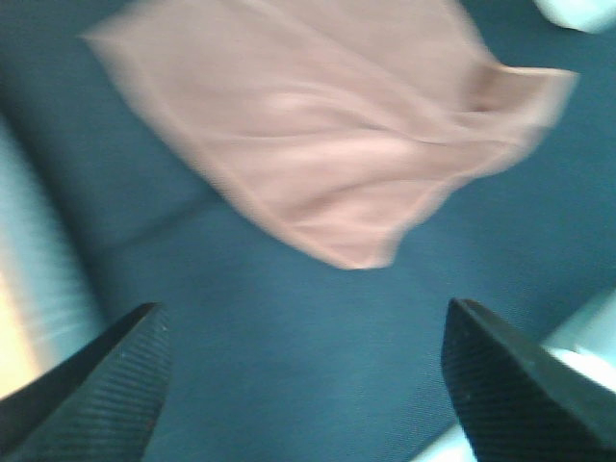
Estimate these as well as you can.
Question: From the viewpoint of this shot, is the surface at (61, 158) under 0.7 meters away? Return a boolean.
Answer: True

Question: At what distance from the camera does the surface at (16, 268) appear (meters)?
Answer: Approx. 0.368 meters.

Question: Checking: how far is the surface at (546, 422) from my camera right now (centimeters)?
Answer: Approx. 7.6 centimeters.

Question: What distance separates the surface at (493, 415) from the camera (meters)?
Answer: Approx. 0.095 meters.

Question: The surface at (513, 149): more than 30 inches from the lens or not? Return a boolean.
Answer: False

